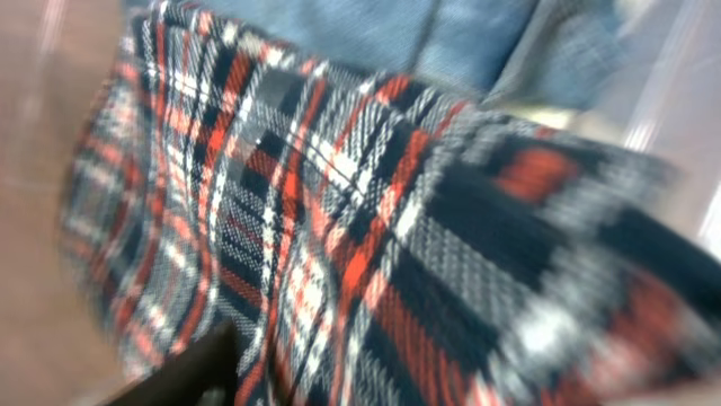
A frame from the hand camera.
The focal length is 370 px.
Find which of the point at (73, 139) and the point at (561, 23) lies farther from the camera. point at (73, 139)
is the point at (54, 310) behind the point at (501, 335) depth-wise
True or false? True
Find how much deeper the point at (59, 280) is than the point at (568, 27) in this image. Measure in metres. 0.177
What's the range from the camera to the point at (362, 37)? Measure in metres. 0.146
